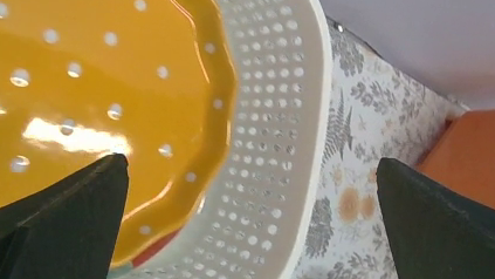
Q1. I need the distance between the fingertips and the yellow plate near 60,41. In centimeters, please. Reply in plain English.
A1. Distance from the fingertips to the yellow plate near 60,41: 15.3 cm.

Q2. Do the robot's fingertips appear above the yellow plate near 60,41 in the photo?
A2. No.

